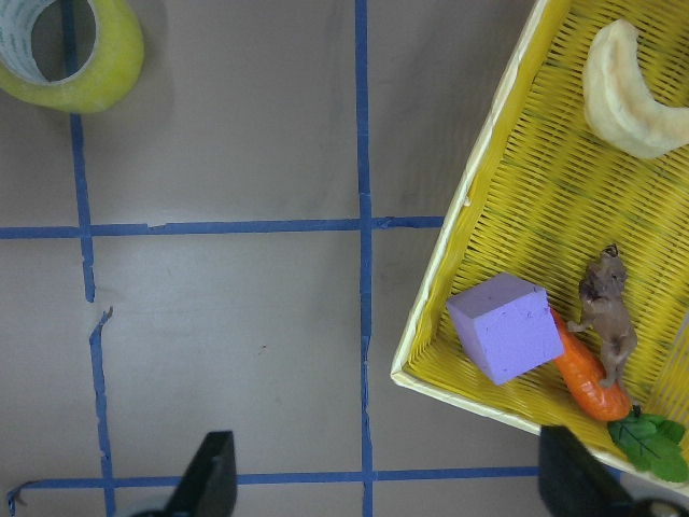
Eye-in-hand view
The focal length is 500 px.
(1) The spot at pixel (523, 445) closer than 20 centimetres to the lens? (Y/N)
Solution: N
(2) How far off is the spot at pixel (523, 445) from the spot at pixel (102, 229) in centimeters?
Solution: 43.1
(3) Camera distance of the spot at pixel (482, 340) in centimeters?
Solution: 37.0
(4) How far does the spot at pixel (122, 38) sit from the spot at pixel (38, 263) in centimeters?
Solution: 21.0
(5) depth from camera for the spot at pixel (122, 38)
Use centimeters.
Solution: 37.9
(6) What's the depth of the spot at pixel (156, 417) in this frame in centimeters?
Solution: 46.4
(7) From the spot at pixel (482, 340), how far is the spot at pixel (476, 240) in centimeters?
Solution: 9.9
